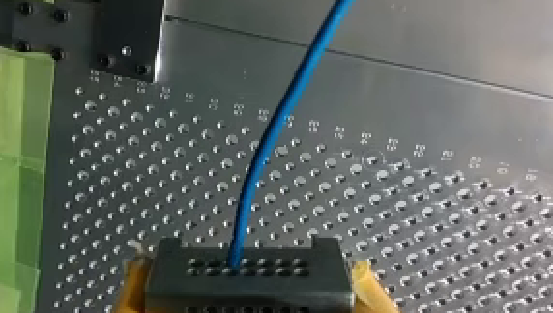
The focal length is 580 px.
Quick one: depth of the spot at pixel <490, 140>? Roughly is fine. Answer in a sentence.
Along the camera's viewing axis, the spot at pixel <490, 140> is 17 inches out.
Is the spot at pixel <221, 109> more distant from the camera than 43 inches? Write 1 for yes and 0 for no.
0
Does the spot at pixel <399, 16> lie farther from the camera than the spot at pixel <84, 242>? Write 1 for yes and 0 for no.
0
